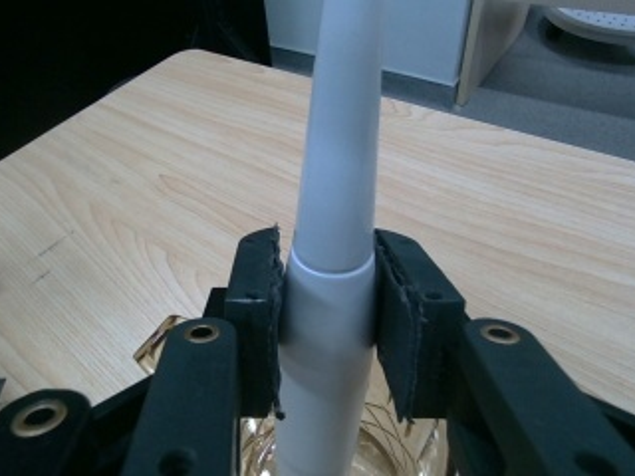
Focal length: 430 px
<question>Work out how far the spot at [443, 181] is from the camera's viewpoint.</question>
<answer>31.6 cm, roughly.</answer>
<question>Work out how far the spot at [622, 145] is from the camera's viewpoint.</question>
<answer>121.2 cm, roughly.</answer>
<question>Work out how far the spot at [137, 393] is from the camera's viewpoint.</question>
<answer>6.5 cm, roughly.</answer>
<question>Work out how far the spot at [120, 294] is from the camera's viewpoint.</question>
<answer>26.9 cm, roughly.</answer>
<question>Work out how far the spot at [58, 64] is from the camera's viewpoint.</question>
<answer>111.2 cm, roughly.</answer>
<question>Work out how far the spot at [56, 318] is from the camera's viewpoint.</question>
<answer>26.0 cm, roughly.</answer>
